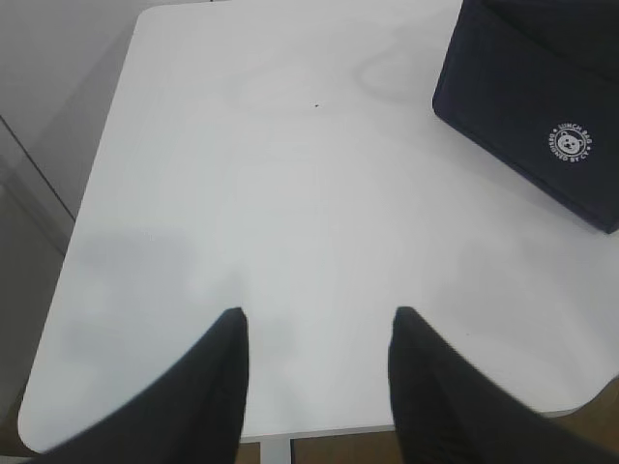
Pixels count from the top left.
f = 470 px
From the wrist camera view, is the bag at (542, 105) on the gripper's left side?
no
